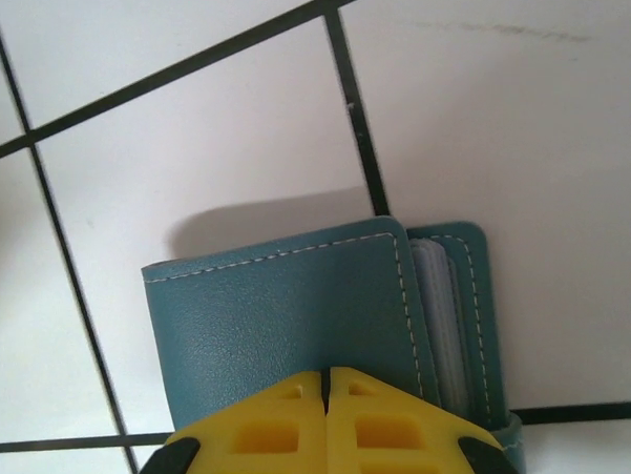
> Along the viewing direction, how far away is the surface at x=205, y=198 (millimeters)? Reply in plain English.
About 110 mm.
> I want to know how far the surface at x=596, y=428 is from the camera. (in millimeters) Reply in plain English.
I'd say 87 mm.
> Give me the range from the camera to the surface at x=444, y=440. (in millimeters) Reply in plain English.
That's 61 mm.
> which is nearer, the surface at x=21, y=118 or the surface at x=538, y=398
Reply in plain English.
That's the surface at x=538, y=398.
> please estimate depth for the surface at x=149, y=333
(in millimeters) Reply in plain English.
That's 123 mm.
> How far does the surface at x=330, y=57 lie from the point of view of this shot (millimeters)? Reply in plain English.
It's about 94 mm away.
